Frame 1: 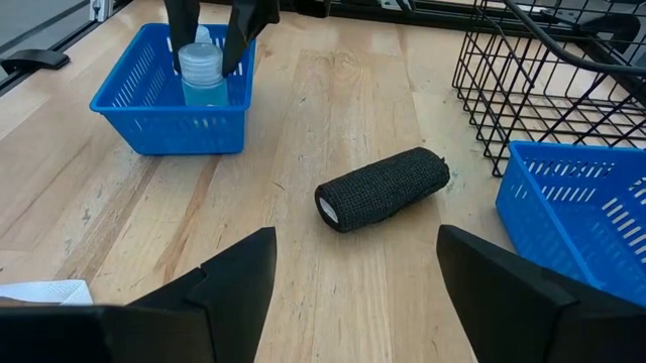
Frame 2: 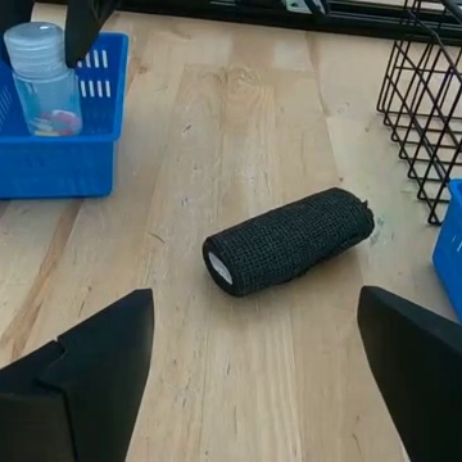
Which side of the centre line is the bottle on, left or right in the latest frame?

Left.

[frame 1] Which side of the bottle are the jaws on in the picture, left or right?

Right.

